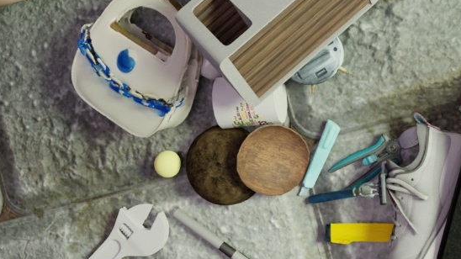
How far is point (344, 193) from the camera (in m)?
1.05
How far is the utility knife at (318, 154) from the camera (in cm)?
110.6
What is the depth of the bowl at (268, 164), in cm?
110.0
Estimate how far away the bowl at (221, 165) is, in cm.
112.6
